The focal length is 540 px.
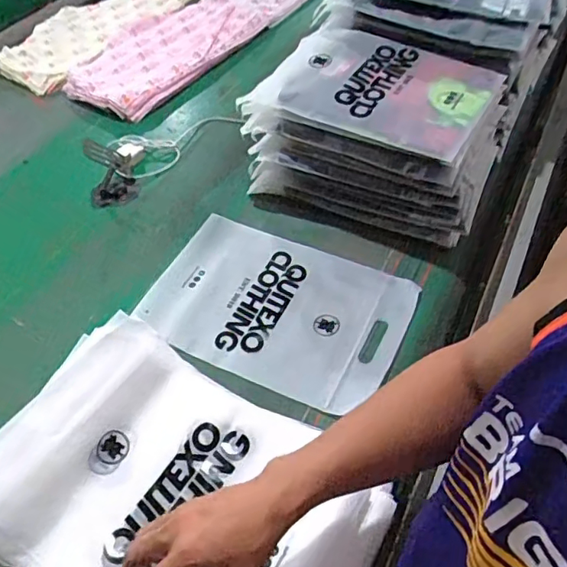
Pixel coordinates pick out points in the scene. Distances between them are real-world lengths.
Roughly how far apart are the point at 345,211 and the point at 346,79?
0.20 m

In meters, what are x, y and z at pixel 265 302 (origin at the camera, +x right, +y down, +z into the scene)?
(-0.026, 0.028, 0.779)

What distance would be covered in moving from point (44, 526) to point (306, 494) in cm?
28.7

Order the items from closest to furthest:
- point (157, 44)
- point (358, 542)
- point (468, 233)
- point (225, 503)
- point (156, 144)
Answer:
point (225, 503)
point (358, 542)
point (468, 233)
point (156, 144)
point (157, 44)

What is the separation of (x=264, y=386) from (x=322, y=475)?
239 mm

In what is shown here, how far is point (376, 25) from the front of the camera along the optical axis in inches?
36.00

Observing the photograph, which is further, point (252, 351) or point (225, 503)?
point (252, 351)

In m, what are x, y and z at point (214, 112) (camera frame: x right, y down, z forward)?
(-0.140, -0.345, 1.093)

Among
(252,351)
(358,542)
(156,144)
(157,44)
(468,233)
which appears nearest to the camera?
(358,542)

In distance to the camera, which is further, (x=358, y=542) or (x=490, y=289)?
(x=490, y=289)

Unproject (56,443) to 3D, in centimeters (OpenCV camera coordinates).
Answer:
(-23.7, 16.7, 56.5)

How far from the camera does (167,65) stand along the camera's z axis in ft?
3.81

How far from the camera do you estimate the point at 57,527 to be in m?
0.56

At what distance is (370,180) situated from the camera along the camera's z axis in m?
0.81

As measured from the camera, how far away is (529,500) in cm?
30.1

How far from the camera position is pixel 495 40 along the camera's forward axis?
93.7 centimetres

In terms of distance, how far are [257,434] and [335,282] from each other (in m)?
0.27

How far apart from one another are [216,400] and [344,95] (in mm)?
469

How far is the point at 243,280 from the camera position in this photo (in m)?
0.83

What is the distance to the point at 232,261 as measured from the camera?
0.85m

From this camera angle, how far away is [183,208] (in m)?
0.93

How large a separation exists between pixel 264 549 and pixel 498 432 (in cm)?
21.0

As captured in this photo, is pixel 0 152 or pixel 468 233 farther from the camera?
pixel 0 152
